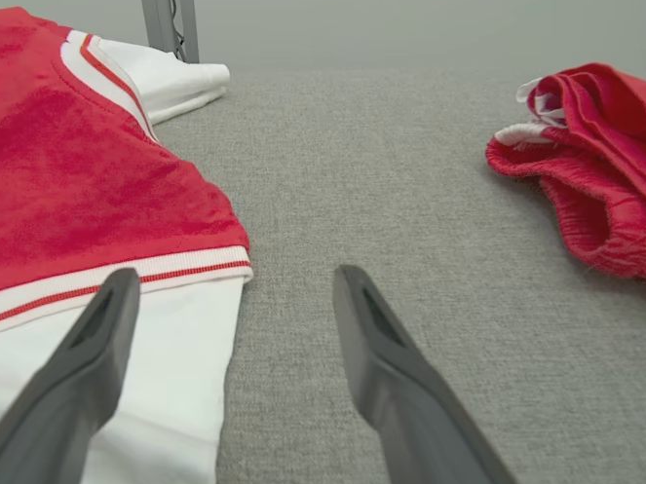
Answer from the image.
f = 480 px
**Along the viewing direction, how far away is point (437, 46) (m)? Round it.**
Approx. 0.68 m

**Along the viewing direction, how far away is point (599, 279) (m)? Round it.**
Approx. 0.21 m

**Along the viewing direction, how far away is point (319, 28) (m)? Round it.**
Approx. 0.65 m

**Along the viewing direction, how far away is point (463, 128) (m)? Round it.**
Approx. 0.31 m

**Along the viewing direction, how far away is point (139, 426) (m)? Round it.**
Approx. 0.14 m

